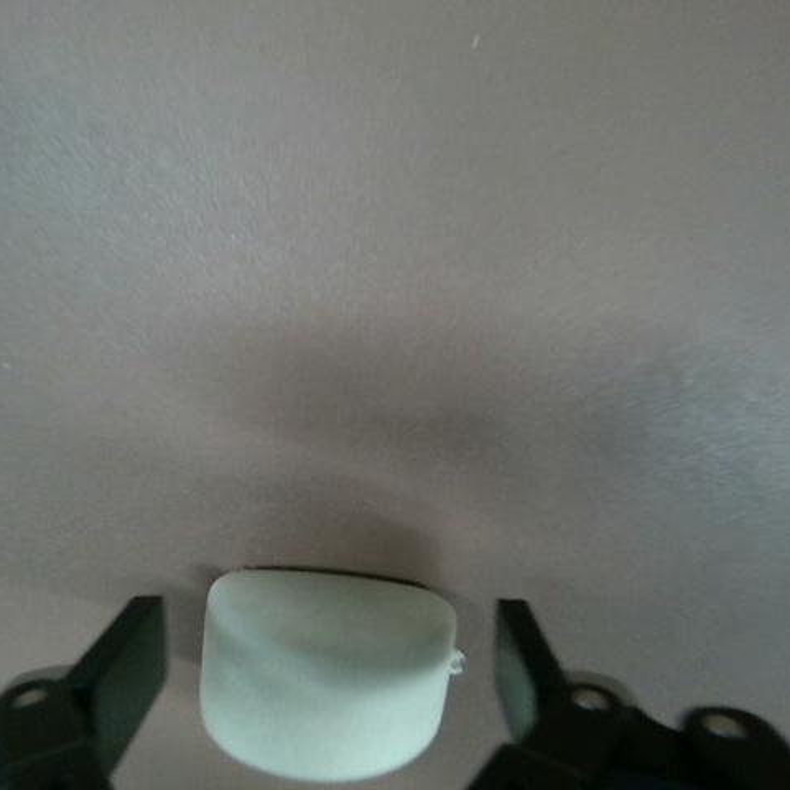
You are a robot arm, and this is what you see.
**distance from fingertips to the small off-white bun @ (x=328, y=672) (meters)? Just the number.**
0.026

